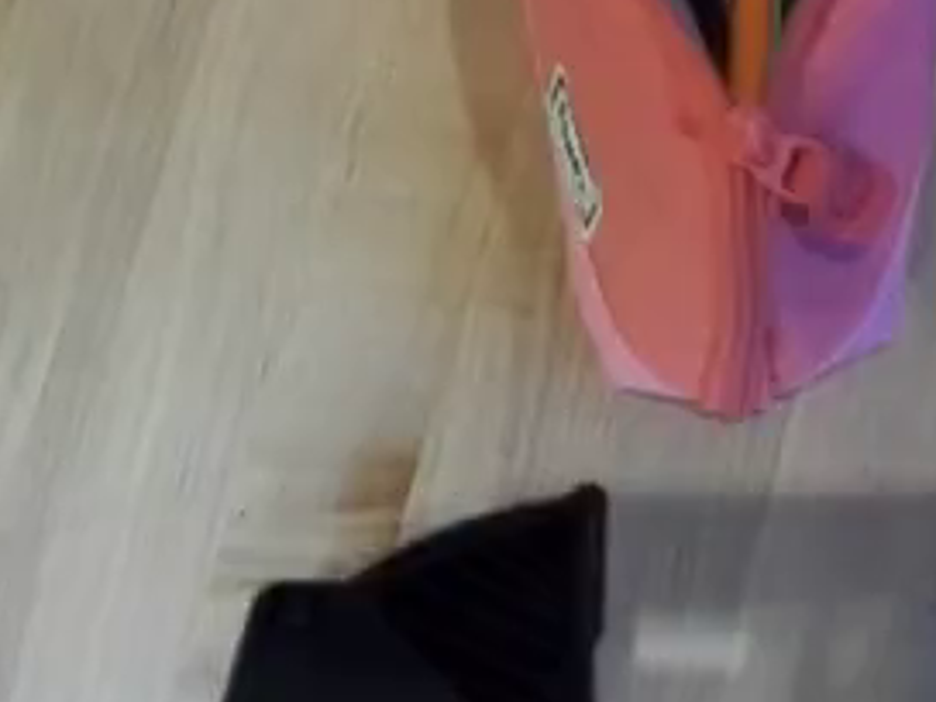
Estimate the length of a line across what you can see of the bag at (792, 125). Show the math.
Actual size ≈ 9.2 cm
Opposite edges: (548, 125), (930, 125)
Apparent size = 930 − 548 = 382 px
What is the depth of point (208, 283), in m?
0.34
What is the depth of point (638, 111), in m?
0.26
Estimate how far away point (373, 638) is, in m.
0.15
